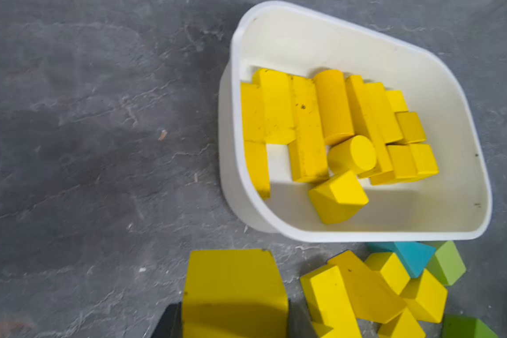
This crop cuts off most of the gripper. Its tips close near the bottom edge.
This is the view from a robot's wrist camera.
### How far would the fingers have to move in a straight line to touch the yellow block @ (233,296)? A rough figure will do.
approx. 2 cm

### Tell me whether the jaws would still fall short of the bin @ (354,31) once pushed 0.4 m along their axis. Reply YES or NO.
NO

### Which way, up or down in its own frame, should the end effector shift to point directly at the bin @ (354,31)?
up

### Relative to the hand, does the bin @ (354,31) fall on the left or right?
right

